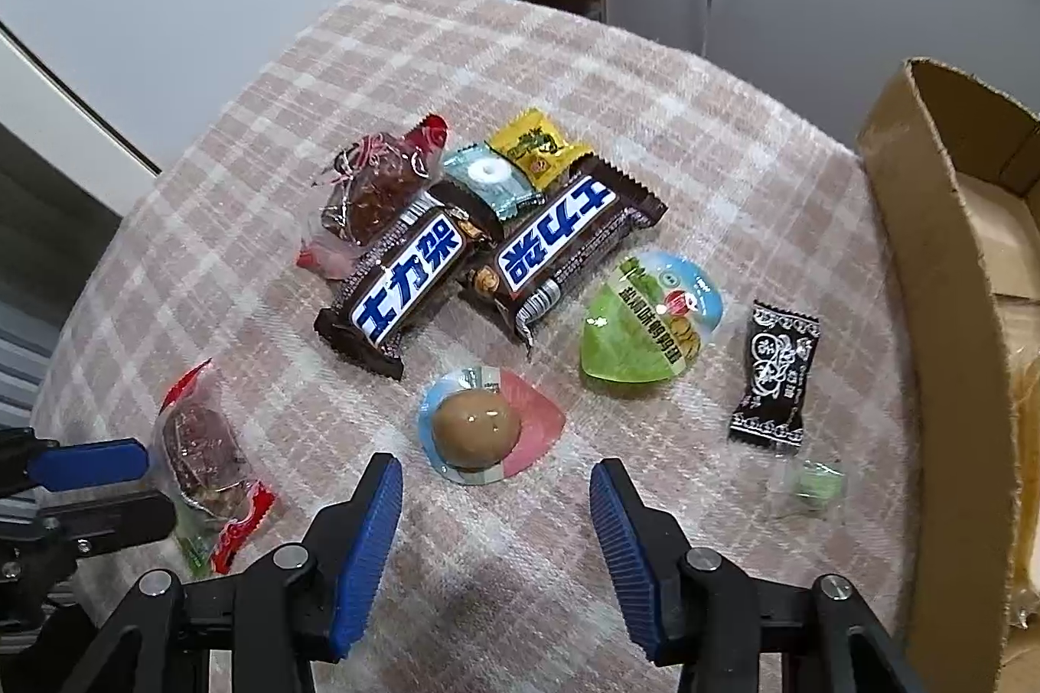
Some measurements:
<question>The egg width? Roughly is fine. Spell it out.</question>
<answer>one inch</answer>
<question>Camera distance of the egg? Roughly is fine. Spell it out.</question>
<answer>six inches</answer>
